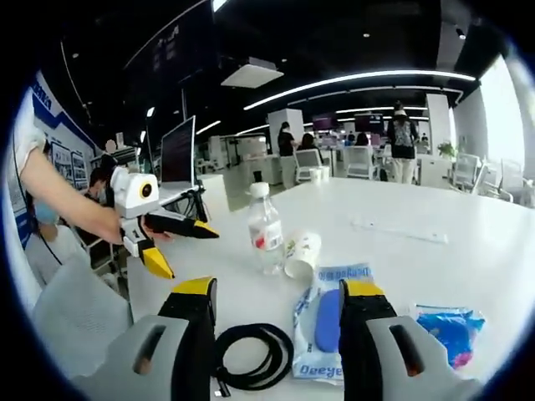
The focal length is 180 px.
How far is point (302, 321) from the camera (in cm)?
21.0
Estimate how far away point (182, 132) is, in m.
0.54
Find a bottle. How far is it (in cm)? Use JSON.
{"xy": [264, 221], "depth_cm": 29.4}
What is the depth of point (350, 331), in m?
0.06
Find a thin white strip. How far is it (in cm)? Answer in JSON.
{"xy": [316, 83], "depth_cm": 357.9}
